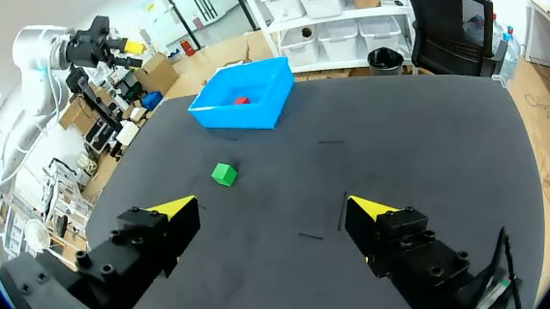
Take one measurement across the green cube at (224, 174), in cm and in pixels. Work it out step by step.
Actual span ~ 4.7 cm
Edges: (213, 168), (236, 180)
Apparent span = sqrt((236 - 213)**2 + (180 - 168)**2) = 26 px
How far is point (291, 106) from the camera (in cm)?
44.5
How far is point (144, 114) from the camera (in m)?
2.69
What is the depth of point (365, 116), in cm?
34.8
